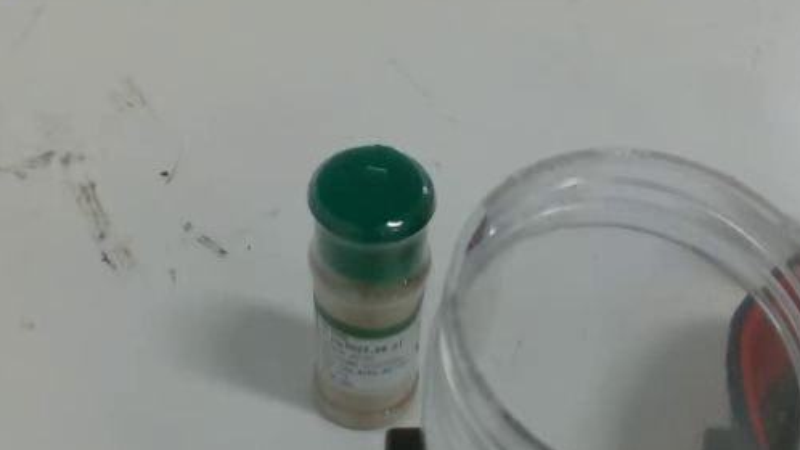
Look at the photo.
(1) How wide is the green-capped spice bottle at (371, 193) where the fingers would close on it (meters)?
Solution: approximately 0.034 m
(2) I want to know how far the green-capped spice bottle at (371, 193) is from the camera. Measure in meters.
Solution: approximately 0.275 m
